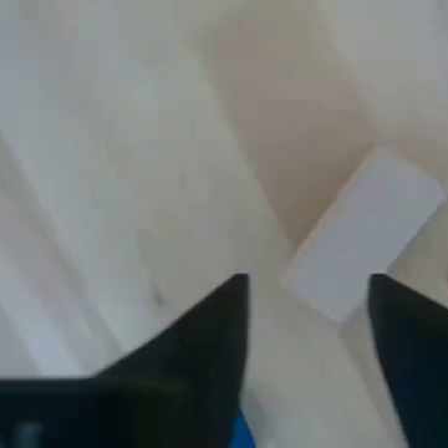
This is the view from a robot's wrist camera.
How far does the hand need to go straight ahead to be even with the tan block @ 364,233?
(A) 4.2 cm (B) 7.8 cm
A
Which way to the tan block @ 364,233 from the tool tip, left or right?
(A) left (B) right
B
